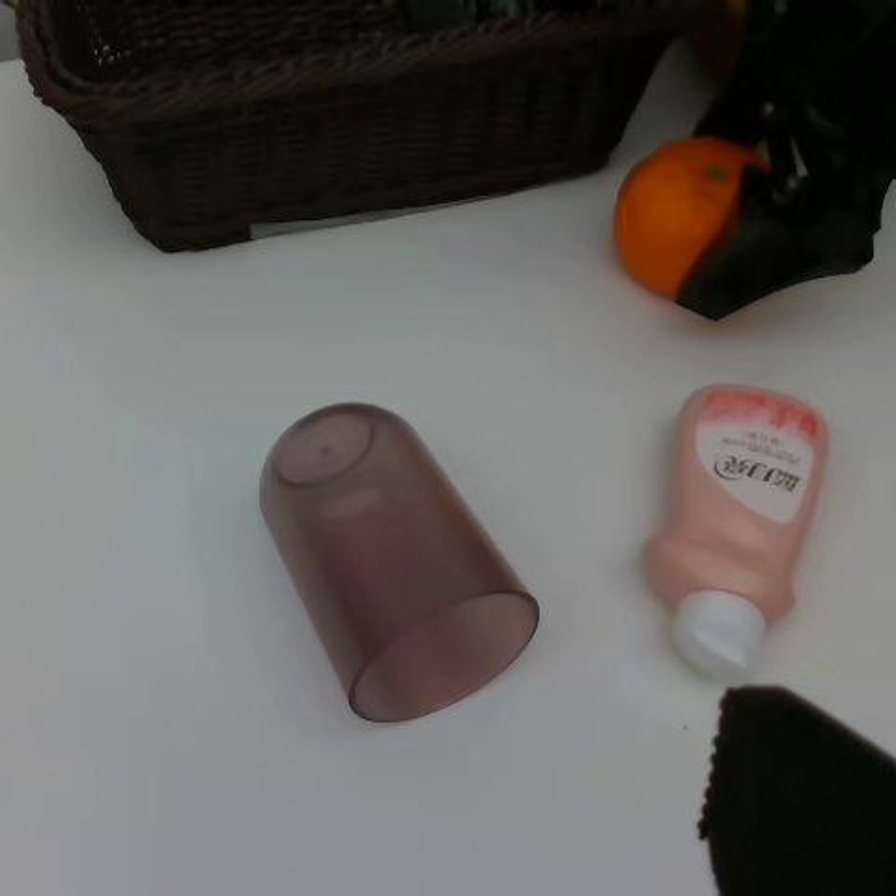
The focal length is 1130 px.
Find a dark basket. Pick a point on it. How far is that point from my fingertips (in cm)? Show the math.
Where the fingertips would meet: at (340, 731), depth ~ 12.4 cm
Dark basket: at (230, 116), depth ~ 43.8 cm
Ahead = object depth - fingertip depth = 43.8 - 12.4 = 31.4 cm
Right of the fingertips ~ -3.4 cm
Down from the fingertips ~ -16.1 cm
Straight-line distance = sqrt(ahead**2 + right**2 + down**2) = sqrt(31.4**2 + (-3.4)**2 + (-16.1)**2) = 35.5 cm
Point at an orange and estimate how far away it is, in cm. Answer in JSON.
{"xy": [678, 200], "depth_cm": 44.4}
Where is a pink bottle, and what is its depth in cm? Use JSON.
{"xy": [753, 447], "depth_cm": 37.5}
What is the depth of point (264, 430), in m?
0.437
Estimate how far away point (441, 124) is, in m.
0.469
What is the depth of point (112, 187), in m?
0.484
